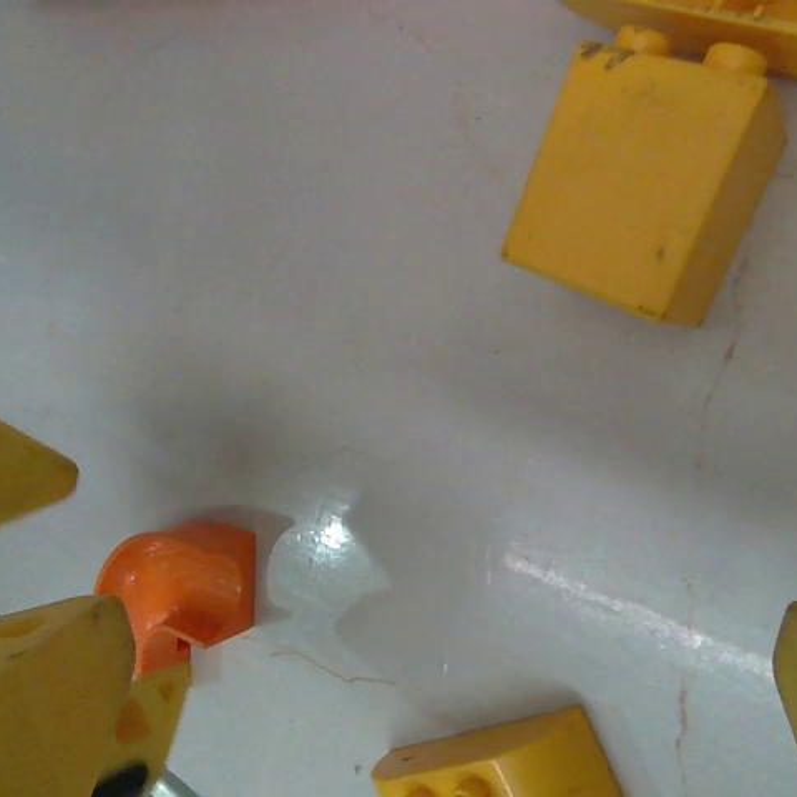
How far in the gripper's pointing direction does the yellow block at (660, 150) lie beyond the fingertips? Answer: around 1.6 inches
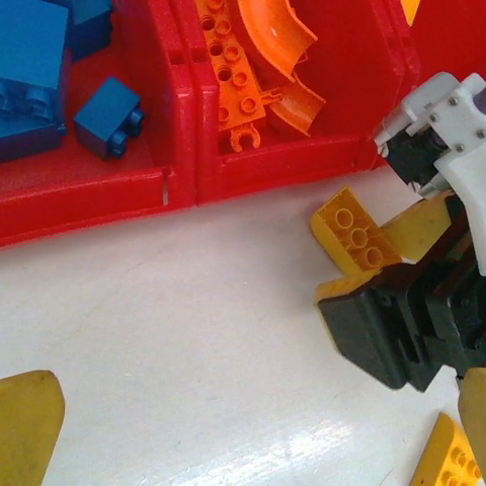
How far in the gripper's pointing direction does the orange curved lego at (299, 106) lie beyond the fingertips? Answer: around 8.0 inches
